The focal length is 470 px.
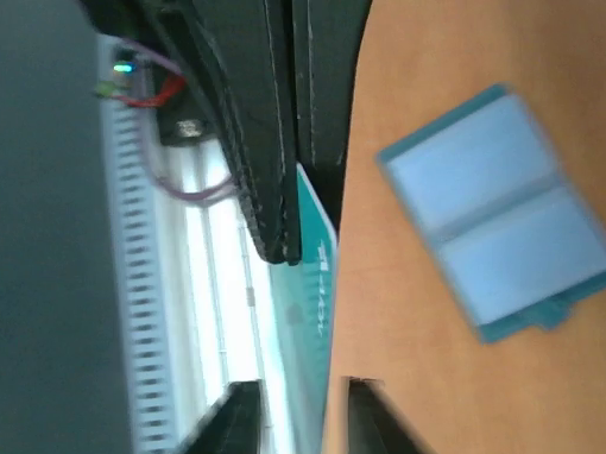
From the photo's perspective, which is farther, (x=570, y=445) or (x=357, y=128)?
(x=357, y=128)

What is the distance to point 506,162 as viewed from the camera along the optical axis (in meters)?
0.322

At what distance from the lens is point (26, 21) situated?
47.3 centimetres

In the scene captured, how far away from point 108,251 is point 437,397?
0.296 m

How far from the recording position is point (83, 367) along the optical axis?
0.398m

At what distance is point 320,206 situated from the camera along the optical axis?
7.5cm

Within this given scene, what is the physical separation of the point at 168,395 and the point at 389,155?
0.851 feet

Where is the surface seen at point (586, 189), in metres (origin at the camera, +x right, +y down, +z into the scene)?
(0.193, -0.025, 0.318)

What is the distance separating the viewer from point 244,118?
71mm

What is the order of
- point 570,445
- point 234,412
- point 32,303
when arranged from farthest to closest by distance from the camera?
point 32,303 → point 570,445 → point 234,412

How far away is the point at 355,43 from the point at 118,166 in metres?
0.390

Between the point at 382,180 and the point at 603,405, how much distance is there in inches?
8.26

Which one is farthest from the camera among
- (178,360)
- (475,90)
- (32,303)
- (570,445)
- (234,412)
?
(32,303)

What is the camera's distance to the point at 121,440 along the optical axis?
0.379 m

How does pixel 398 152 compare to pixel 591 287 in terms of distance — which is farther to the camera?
pixel 398 152

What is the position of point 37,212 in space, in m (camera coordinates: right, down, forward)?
(-0.250, -0.014, 0.435)

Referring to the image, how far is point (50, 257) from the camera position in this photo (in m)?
0.424

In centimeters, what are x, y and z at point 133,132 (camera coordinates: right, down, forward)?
(-15.2, -8.5, 41.9)

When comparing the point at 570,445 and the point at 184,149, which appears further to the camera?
the point at 184,149

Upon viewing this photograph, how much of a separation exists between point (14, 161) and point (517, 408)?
0.485 meters

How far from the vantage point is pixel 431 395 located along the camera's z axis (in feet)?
1.062

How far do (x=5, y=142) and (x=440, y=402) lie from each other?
1.514 ft

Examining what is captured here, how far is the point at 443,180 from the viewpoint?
0.333 metres
